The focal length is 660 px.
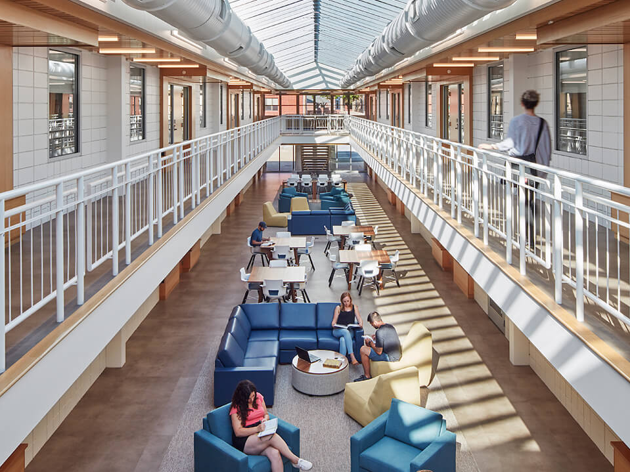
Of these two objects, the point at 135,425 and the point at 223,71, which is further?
the point at 223,71

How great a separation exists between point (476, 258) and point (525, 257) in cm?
134

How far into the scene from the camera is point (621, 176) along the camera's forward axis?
8.87m

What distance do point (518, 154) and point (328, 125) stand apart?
30.9 meters

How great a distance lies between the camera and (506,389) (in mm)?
9628

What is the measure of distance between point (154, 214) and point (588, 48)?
671 cm

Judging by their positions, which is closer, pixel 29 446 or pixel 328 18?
pixel 29 446

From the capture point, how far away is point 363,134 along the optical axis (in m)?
24.4

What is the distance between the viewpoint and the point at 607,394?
3.81m

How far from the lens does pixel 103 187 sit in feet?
39.8

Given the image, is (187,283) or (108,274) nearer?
(108,274)

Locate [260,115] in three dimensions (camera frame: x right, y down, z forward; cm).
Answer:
(-377, -832, 4597)

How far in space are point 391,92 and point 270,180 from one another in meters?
10.0

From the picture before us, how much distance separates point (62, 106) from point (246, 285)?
237 inches

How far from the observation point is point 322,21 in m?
22.5

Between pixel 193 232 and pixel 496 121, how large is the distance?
8404 mm

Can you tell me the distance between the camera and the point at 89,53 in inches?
482

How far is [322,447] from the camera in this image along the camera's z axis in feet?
26.8

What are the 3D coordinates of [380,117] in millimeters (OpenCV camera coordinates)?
(3941, -7160, 40159)

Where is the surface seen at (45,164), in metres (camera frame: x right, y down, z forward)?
(-4.12, -1.10, 10.19)

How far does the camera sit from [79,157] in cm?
1177

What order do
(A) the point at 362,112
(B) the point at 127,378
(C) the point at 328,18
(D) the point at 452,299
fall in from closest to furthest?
1. (B) the point at 127,378
2. (D) the point at 452,299
3. (C) the point at 328,18
4. (A) the point at 362,112

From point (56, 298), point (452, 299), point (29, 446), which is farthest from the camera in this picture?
point (452, 299)
